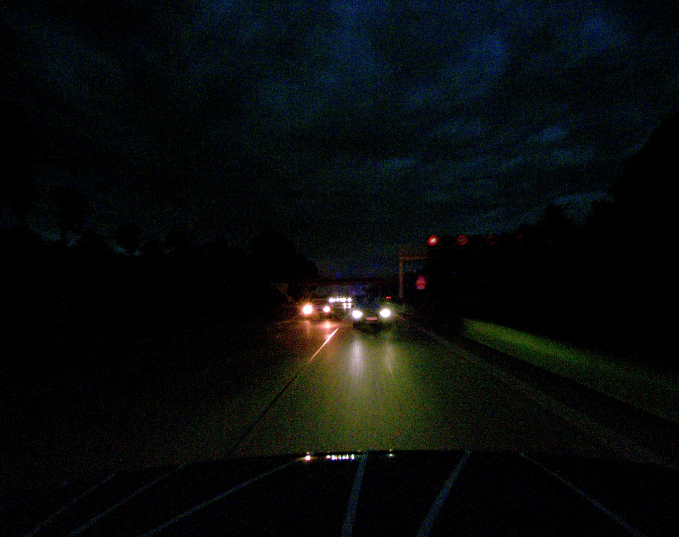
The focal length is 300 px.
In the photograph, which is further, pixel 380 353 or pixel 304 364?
pixel 380 353

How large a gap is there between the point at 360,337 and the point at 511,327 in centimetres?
602

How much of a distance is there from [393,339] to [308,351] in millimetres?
3267

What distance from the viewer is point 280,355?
8988 millimetres

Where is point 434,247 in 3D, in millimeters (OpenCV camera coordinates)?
(12242, -2735, 38622)

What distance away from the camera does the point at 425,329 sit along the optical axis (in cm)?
1329

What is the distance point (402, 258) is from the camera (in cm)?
3976

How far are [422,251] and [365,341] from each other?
3193cm

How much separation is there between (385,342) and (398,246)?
31557 millimetres

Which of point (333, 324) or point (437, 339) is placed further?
point (333, 324)

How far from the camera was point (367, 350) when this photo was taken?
9.08m

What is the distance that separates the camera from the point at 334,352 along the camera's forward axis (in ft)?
29.6

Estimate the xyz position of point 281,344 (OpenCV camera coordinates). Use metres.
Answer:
(-2.09, 2.73, 11.00)

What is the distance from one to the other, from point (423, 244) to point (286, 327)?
89.8 feet

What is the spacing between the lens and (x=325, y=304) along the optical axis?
2496cm

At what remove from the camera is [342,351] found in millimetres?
9111

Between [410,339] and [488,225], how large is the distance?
1303 inches

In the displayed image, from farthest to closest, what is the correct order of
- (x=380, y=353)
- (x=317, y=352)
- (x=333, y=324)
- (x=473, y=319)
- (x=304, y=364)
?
1. (x=333, y=324)
2. (x=473, y=319)
3. (x=317, y=352)
4. (x=380, y=353)
5. (x=304, y=364)

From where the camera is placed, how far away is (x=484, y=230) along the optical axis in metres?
38.8

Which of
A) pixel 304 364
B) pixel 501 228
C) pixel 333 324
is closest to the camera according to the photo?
pixel 304 364

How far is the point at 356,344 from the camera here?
10231mm

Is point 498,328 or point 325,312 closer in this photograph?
point 498,328

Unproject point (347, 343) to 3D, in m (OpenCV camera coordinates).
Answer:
(0.27, 2.62, 10.52)
